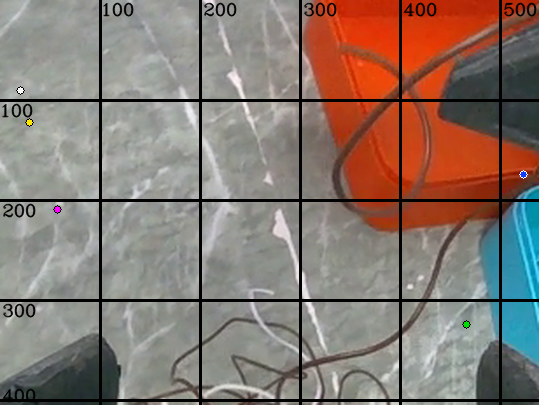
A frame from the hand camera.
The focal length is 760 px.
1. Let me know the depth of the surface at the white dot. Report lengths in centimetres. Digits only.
50.8
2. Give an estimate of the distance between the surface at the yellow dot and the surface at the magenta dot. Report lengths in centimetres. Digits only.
6.7
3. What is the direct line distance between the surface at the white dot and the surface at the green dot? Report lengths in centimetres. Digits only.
32.6
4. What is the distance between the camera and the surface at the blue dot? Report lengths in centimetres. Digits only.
47.8
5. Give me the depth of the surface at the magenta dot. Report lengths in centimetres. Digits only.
47.0
